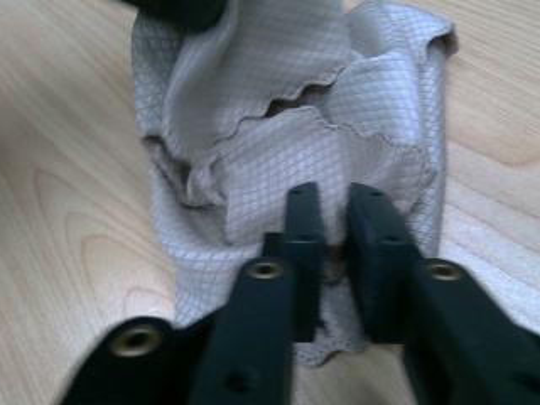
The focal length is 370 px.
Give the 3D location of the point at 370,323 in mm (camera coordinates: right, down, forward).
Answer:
(20, 24, 72)

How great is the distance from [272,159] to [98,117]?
10.0 cm

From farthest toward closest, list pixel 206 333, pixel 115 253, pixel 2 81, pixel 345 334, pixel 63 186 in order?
pixel 2 81, pixel 63 186, pixel 115 253, pixel 345 334, pixel 206 333

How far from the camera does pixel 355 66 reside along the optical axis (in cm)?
11.0

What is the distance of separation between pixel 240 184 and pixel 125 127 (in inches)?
3.16

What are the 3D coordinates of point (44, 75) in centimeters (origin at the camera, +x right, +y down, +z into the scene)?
(-11.3, -6.4, 19.4)

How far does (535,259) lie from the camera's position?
0.100 m

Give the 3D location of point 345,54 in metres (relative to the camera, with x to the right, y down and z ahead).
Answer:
(0.024, -0.048, 0.116)

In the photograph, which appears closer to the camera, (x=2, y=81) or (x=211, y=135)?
(x=211, y=135)

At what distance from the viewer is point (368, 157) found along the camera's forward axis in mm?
101

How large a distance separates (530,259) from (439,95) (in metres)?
0.063

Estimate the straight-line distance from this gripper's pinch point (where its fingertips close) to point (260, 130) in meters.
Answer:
0.037

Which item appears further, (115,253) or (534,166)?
(115,253)

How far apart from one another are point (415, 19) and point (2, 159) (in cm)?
18.0

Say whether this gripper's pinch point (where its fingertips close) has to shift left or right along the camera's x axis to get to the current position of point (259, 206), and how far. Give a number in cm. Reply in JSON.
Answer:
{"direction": "left", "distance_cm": 2.2}

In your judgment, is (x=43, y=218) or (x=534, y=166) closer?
(x=534, y=166)

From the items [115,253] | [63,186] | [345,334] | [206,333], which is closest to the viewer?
[206,333]

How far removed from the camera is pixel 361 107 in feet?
0.351

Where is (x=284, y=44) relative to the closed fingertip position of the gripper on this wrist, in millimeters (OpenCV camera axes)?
(-14, -56, 4)

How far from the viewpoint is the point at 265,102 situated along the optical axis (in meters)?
0.122

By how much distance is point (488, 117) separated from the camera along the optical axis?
126mm

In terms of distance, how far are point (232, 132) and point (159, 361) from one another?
8.2 centimetres

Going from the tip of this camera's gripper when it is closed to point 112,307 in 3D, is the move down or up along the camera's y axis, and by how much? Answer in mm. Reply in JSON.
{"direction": "down", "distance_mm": 28}

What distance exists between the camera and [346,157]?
10.4cm

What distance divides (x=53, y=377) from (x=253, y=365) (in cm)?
10.3

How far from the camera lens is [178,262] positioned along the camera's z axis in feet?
0.332

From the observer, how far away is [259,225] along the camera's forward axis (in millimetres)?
104
